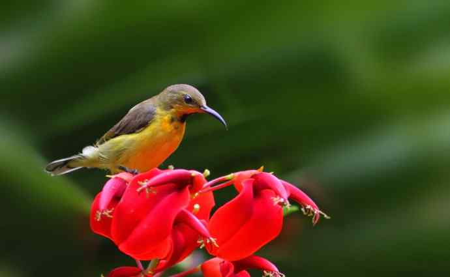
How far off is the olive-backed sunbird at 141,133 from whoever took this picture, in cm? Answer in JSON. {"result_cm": 70.4}
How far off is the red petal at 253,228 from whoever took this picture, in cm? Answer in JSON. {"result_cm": 50.3}
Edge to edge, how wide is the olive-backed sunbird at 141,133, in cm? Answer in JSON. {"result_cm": 3.9}
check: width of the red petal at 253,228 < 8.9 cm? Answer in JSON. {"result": true}
